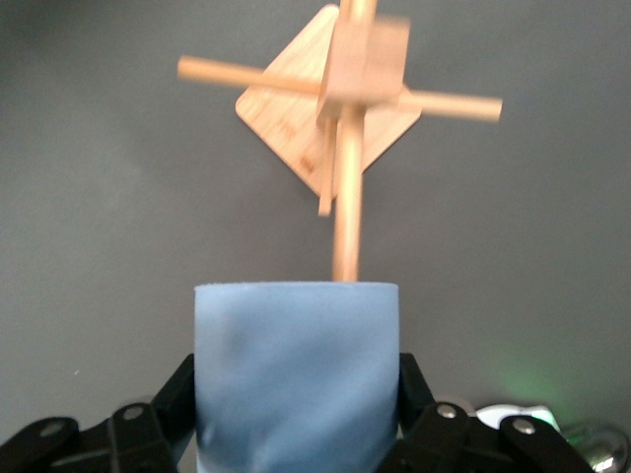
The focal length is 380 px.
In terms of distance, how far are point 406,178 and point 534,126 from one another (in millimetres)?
168

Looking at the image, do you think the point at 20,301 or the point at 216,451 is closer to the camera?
the point at 216,451

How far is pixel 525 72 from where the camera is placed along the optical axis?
0.45m

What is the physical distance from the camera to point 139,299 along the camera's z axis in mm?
512

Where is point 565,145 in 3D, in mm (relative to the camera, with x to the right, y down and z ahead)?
(309, -116, 472)

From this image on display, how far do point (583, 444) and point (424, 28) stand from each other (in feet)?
2.04

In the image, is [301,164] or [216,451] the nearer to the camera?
[216,451]

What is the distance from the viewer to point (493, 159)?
47.5cm

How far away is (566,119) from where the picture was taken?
464mm

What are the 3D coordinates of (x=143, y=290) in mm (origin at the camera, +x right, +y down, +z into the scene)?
(-234, 70, 508)

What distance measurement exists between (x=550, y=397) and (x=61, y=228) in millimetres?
725

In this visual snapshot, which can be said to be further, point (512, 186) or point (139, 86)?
point (512, 186)

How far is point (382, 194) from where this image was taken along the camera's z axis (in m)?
0.48

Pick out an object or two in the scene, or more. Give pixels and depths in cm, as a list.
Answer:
- cup (297, 378): 11.7 cm

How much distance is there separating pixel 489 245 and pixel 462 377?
0.20 meters

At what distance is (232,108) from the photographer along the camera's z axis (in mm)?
453

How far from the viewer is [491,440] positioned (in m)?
0.10

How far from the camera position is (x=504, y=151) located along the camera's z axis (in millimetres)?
472
